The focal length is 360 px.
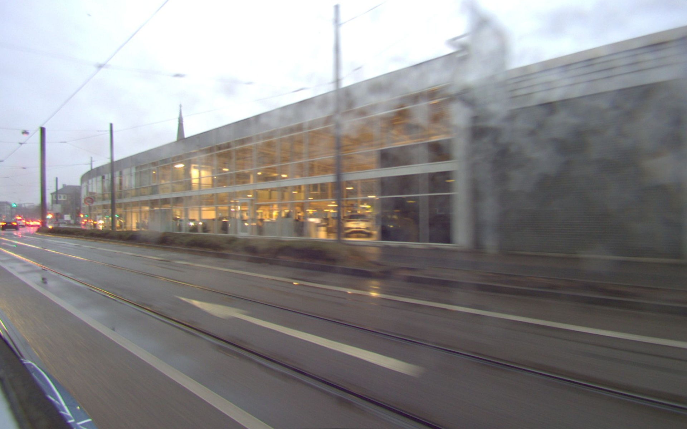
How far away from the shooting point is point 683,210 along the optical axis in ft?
29.6

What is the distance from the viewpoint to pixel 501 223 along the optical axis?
11855 millimetres

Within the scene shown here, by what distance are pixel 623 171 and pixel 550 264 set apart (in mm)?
3141

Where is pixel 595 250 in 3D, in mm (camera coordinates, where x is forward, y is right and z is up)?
(10216, 7363, -1022)

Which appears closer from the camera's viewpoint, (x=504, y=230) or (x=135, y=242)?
(x=504, y=230)

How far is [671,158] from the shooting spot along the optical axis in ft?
30.0

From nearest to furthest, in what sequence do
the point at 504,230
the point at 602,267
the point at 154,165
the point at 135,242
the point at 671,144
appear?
the point at 671,144 → the point at 602,267 → the point at 504,230 → the point at 135,242 → the point at 154,165

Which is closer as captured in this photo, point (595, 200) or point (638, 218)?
point (638, 218)

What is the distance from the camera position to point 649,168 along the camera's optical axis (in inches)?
370

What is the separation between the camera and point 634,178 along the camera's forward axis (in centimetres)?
962

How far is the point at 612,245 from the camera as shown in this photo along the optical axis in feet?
32.6

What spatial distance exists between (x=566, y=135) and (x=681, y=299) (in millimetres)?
6185

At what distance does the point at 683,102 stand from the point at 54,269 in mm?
17816

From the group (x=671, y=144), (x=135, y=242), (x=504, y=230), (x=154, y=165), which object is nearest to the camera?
(x=671, y=144)

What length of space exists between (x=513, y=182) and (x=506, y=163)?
64 centimetres

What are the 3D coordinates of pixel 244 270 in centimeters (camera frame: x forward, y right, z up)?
(1025, -268, -158)

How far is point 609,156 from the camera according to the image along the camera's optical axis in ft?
32.8

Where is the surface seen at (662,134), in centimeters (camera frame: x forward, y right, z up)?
(921, 837, 196)

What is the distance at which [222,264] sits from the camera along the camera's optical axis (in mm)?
11672

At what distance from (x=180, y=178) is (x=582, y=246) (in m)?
29.2

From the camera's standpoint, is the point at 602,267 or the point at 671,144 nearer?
the point at 671,144

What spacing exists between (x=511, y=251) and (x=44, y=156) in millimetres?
54366

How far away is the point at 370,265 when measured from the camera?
9.77 metres
